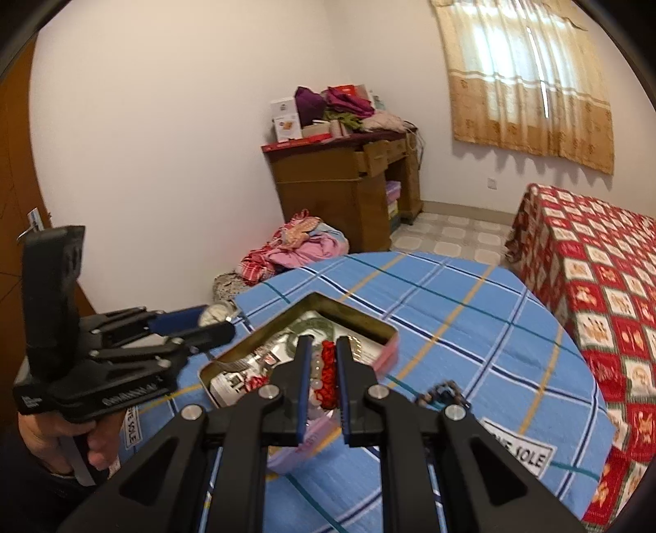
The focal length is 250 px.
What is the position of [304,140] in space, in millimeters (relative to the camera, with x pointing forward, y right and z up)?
(1139, -80, 711)

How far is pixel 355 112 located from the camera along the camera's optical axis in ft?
4.306

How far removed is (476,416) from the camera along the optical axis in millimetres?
192

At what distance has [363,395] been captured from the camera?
0.256 ft

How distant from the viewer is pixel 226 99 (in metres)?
1.011

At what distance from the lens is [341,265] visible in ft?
1.524

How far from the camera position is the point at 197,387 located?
0.927 feet

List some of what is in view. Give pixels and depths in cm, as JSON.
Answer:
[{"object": "blue plaid cloth", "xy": [471, 328], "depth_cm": 28.1}]

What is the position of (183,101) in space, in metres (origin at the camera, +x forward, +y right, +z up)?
(0.840, -0.654, 0.851)

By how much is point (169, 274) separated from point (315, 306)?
1000 mm

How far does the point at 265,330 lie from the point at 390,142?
1.503 m

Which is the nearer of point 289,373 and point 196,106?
point 289,373

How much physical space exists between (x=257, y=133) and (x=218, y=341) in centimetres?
142.1

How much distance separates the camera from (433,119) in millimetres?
1593

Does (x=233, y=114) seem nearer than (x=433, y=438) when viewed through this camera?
No

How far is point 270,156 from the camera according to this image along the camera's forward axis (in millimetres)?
1343

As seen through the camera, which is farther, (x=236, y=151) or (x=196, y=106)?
(x=236, y=151)

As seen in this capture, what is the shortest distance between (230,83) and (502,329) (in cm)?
152.4
